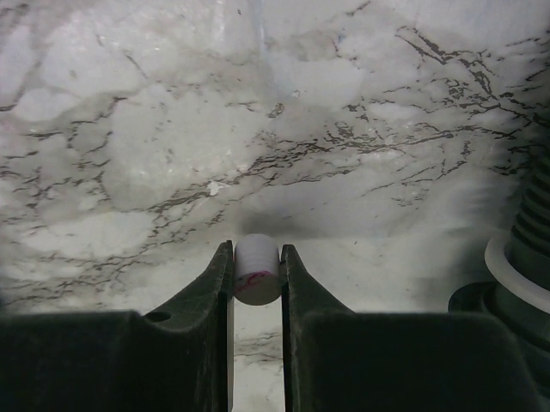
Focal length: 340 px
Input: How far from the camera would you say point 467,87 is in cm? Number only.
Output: 12.2
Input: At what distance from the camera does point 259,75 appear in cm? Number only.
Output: 12.5
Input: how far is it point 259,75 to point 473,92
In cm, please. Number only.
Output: 7.9
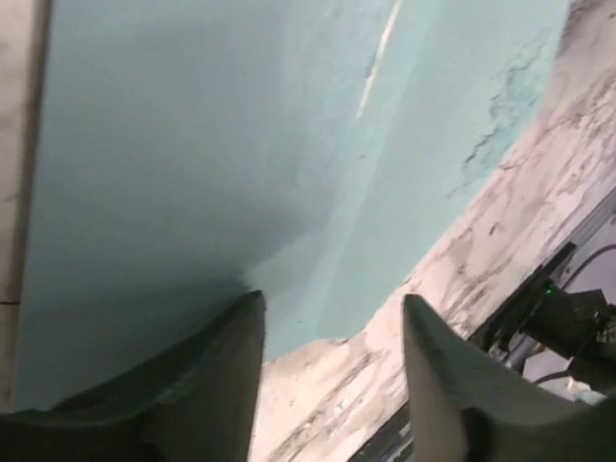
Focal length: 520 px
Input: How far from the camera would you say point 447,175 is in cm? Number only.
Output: 18.8
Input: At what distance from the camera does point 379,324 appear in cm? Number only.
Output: 25.6
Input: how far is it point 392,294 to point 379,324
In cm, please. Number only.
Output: 1.9
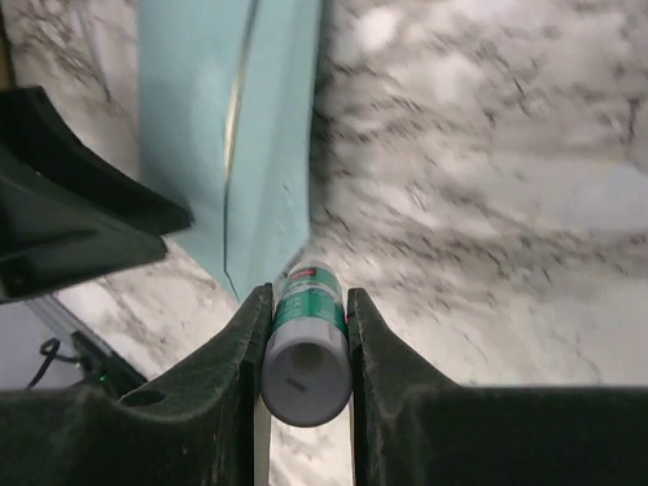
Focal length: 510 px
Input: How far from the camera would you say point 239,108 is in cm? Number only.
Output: 24.5
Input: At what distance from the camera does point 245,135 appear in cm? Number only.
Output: 25.1
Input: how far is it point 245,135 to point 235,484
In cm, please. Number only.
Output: 19.2
